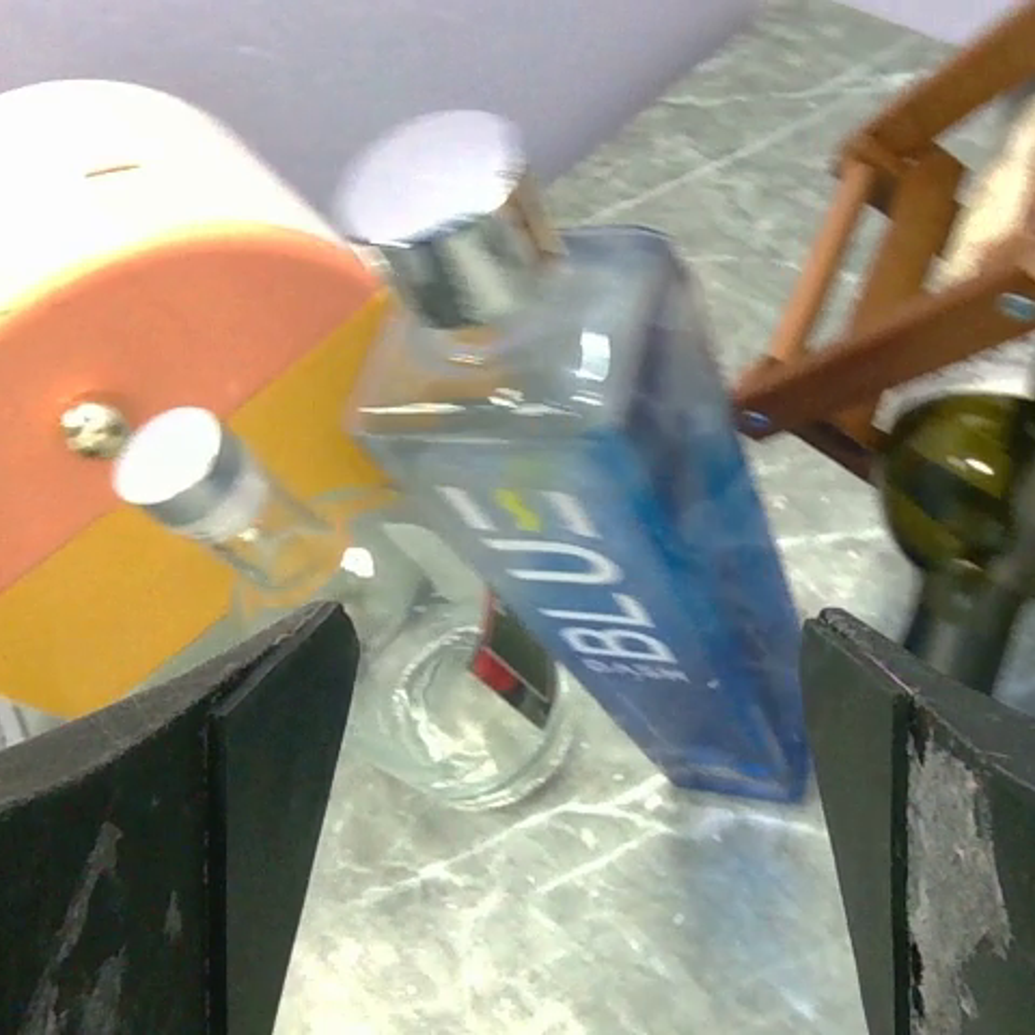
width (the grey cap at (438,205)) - 1 inch
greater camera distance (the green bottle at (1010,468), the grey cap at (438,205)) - the green bottle
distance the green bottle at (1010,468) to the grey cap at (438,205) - 7 inches
